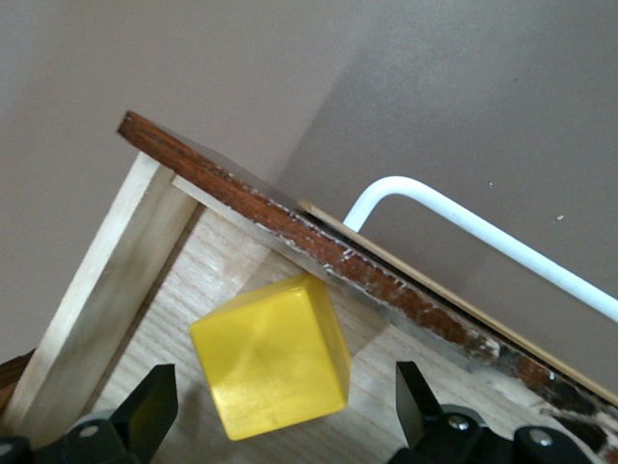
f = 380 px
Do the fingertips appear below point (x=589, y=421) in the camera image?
No

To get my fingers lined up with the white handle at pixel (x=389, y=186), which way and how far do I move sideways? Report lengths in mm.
Right by 41 millimetres

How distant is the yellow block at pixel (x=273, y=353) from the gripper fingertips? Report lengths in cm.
Roughly 3.2 centimetres

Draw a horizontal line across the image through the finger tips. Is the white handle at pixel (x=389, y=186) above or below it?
Above

